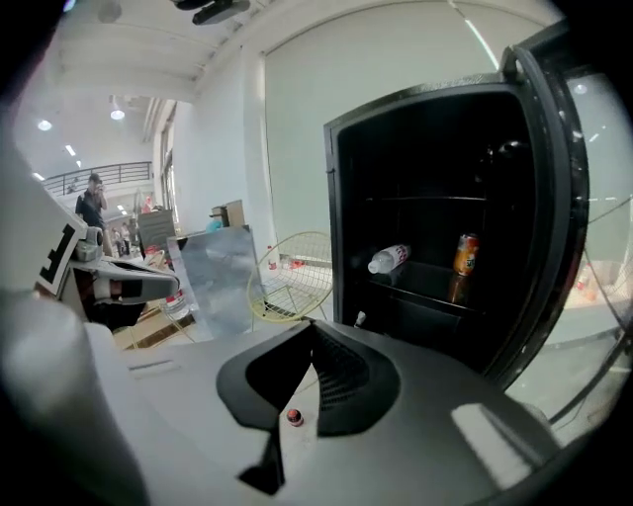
Prompt: Now determine: the open fridge located at (331,197) or point (236,240), which is farther from the camera?
Response: point (236,240)

Prompt: quick check: point (226,245) or point (258,299) closer to cam?
Response: point (226,245)

Prompt: Pick the nearer of point (292,273) and point (328,187).
Response: point (328,187)

Prompt: For this image, determine the depth of point (201,140). Use inches.
Response: 51.5 inches

Prompt: What's the depth to point (270,169)? Use inches.
Response: 45.9 inches

